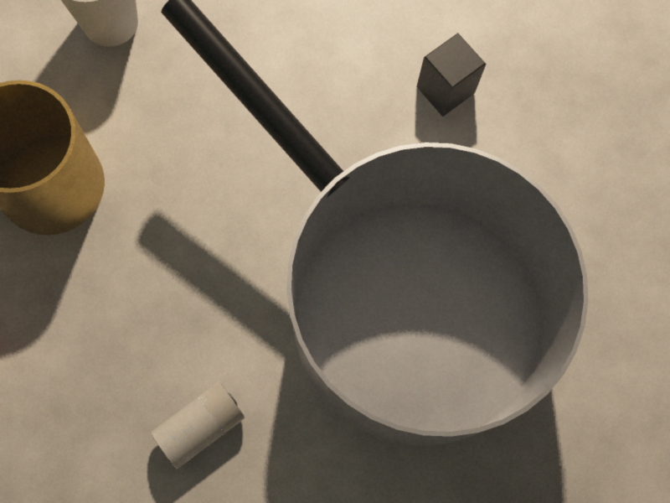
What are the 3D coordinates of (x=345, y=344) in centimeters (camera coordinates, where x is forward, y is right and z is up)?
(71.9, 0.8, -7.2)

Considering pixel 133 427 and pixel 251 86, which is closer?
pixel 251 86

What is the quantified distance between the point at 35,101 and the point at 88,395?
223 millimetres

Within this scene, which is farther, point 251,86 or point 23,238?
point 23,238

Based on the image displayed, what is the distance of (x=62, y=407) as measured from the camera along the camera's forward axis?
0.70 metres

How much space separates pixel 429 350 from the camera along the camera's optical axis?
0.72 metres

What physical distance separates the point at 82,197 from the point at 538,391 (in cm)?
36.4

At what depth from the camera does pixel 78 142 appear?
668 mm

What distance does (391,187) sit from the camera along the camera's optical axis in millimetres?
712

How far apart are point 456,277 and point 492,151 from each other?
11.4cm

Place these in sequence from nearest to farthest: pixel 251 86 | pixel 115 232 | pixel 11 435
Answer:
pixel 251 86 → pixel 11 435 → pixel 115 232

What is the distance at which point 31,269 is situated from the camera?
28.86 inches

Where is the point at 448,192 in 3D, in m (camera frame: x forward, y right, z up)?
(0.722, 0.087, 0.045)

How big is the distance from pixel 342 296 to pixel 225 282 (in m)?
0.09

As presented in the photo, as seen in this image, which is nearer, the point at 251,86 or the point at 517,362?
the point at 251,86

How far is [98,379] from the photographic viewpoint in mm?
711

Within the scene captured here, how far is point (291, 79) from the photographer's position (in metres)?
0.79

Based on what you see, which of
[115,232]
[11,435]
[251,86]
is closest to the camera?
[251,86]

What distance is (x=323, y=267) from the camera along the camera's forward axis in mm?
736

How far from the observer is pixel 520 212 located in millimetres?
687

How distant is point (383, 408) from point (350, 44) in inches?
12.10

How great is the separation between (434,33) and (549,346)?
0.29 meters

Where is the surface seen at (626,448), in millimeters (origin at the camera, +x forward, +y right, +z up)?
(708, 220, -148)
